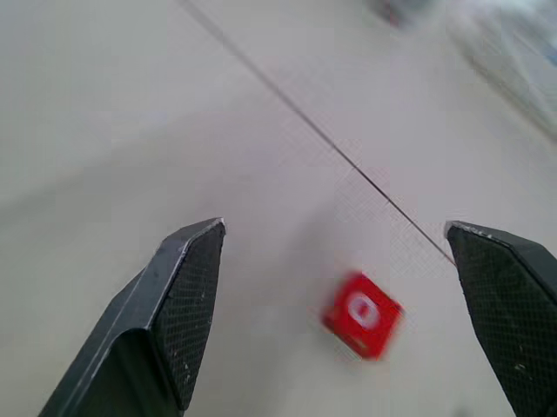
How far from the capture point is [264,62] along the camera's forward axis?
0.697ft

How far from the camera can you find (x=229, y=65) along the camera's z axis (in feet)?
0.662

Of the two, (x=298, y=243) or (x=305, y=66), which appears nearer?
(x=298, y=243)

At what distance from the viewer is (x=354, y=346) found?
0.143m

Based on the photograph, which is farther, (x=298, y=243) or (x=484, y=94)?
(x=484, y=94)

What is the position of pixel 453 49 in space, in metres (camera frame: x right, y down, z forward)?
(0.157, -0.139, 0.295)

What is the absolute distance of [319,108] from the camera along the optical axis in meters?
0.210

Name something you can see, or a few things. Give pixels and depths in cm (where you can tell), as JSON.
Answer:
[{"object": "pale tabletop", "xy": [131, 131]}, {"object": "small red letter block", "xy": [363, 314], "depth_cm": 14.7}]

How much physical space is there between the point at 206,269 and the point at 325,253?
88 mm

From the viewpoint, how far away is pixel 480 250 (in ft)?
0.267

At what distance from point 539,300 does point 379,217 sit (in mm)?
124

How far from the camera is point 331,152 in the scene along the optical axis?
197 millimetres

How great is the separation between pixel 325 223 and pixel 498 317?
10.2cm

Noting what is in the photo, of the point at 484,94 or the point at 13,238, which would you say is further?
the point at 484,94

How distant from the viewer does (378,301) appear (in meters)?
0.152

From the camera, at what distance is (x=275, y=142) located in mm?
187

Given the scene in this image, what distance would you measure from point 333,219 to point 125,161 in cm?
10.2

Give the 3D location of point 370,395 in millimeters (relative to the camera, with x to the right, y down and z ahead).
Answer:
(39, 75, 137)
